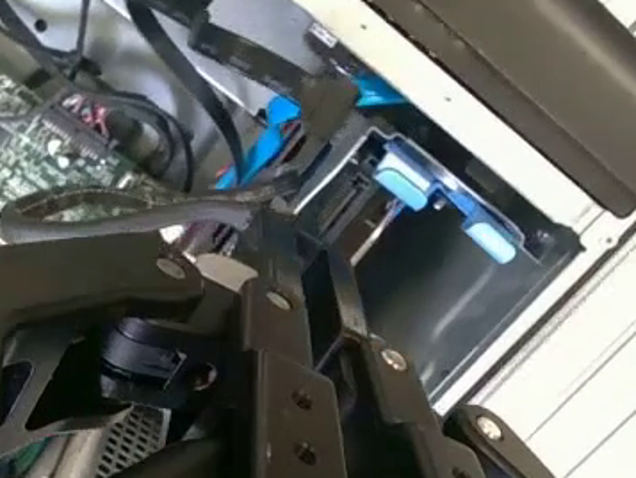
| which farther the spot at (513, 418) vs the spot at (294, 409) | the spot at (513, 418) |
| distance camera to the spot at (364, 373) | 0.123 m |
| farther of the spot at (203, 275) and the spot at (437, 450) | the spot at (203, 275) |
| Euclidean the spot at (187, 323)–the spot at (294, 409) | 0.027 m |
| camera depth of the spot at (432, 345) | 0.246 m |
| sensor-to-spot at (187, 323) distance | 0.108 m |
